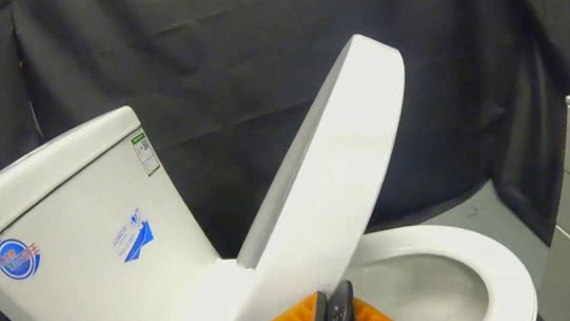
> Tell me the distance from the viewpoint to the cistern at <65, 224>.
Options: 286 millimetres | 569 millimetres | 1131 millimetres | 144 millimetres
286 millimetres
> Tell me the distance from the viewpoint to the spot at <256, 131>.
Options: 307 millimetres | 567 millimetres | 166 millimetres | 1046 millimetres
1046 millimetres
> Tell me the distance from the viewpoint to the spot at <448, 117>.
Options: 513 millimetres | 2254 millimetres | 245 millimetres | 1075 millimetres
1075 millimetres
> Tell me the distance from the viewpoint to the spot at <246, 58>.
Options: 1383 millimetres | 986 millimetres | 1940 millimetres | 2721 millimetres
986 millimetres
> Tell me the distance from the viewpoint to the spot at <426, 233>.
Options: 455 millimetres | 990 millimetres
455 millimetres
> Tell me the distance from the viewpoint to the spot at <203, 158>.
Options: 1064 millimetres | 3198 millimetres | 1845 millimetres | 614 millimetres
1064 millimetres
